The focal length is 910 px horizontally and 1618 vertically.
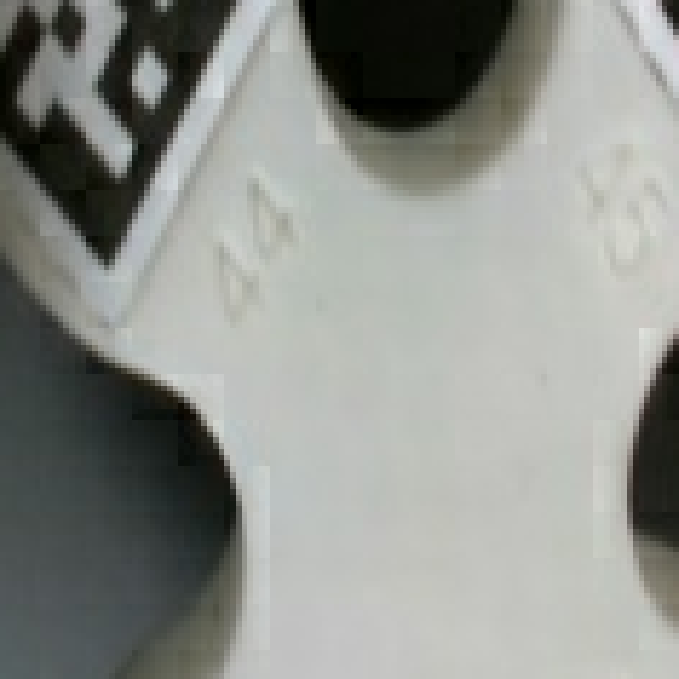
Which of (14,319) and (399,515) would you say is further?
(14,319)

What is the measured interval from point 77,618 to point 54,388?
0.073 ft

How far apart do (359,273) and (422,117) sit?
4.3 centimetres

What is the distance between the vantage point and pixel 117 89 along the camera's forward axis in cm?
8.3

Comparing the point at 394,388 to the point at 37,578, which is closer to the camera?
the point at 394,388

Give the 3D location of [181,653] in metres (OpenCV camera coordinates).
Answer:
(-0.018, 0.020, 0.105)

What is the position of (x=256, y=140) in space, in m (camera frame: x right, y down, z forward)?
(-0.008, -0.011, 0.086)

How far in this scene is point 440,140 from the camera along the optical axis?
0.097m

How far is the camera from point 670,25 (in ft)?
0.292

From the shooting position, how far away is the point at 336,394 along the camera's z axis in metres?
0.093

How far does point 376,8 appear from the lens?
0.125 meters

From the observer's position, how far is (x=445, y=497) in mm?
97

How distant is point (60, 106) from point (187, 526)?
64 mm

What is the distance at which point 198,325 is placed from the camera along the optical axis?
89mm

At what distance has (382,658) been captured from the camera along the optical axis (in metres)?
0.101

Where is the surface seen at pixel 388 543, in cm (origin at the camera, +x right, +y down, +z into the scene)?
(0.5, 1.2, 9.8)

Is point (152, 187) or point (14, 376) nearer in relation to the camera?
point (152, 187)

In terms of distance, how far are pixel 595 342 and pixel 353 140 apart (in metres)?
0.028

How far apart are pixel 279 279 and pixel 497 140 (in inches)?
0.92

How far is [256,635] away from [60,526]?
0.168ft

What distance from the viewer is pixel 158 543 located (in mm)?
140
